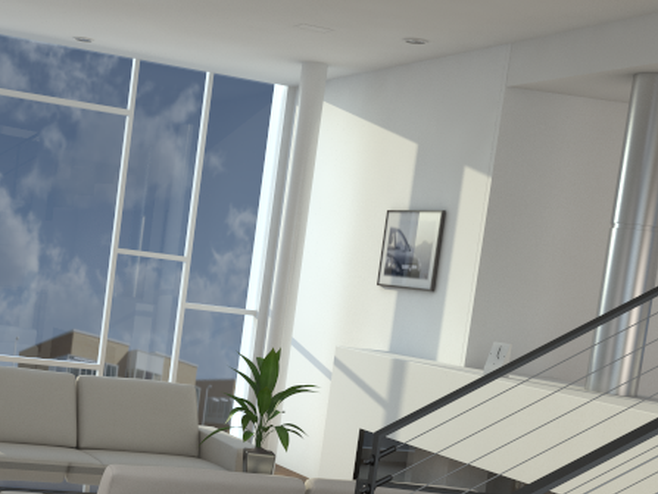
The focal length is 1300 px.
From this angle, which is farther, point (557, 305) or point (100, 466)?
point (557, 305)

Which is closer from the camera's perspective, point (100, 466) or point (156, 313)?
point (100, 466)

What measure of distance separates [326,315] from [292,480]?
396cm

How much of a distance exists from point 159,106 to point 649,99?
3.53 metres

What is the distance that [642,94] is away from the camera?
5.78 metres

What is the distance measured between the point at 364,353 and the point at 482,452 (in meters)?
1.20

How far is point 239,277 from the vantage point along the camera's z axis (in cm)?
860

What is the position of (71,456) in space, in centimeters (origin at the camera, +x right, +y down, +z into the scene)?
(-117, 95, 582)

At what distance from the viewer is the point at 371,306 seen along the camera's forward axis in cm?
738

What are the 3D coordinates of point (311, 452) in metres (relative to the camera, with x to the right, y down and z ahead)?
(-0.10, 1.23, 7.79)

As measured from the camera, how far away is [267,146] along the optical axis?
867 centimetres

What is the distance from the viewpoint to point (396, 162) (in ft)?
24.1

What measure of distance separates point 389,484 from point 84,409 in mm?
3523

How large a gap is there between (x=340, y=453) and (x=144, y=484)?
3198 millimetres

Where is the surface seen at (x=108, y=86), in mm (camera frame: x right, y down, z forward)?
(-1373, -1000, 8178)

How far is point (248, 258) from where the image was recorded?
8.63m

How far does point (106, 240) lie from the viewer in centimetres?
819

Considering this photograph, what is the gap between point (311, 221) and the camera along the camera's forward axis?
26.9 feet

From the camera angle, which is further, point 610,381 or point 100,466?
point 610,381

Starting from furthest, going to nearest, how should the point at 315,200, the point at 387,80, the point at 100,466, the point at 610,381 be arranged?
the point at 315,200
the point at 387,80
the point at 610,381
the point at 100,466

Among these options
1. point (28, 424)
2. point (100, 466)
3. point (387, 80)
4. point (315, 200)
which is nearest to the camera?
point (100, 466)

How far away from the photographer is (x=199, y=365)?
27.9 ft

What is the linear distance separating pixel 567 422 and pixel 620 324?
68 cm
